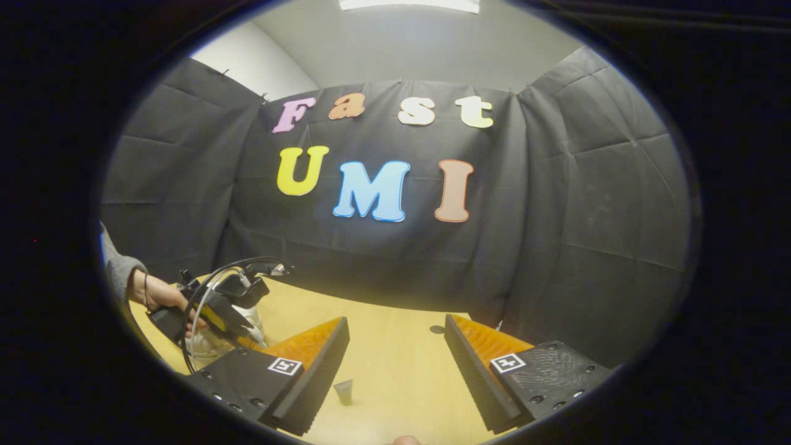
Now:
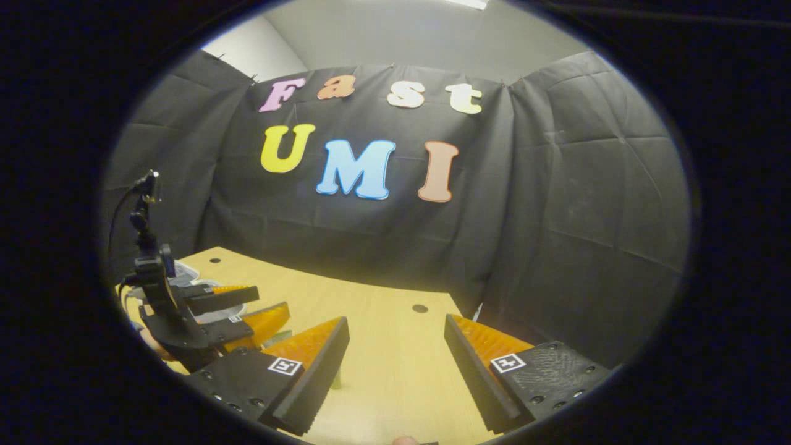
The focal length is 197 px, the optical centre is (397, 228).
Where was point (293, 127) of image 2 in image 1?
[307, 148]
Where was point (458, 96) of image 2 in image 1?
[469, 110]
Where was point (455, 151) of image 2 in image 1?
[469, 168]
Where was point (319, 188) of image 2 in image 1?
[335, 211]
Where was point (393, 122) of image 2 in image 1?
[406, 141]
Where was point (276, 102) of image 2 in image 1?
[289, 123]
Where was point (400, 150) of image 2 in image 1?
[414, 170]
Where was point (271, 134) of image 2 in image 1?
[286, 156]
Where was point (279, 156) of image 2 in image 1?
[295, 178]
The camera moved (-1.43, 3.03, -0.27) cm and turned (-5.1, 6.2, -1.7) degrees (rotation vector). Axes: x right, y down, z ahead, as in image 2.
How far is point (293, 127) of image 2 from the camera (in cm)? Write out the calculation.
Same point in image 1: (307, 148)
Lens distortion: too large to triangulate
Estimated depth ≈ 80.4 cm
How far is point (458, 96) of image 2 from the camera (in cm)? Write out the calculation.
Same point in image 1: (469, 110)
Lens distortion: too large to triangulate
Estimated depth ≈ 79.1 cm
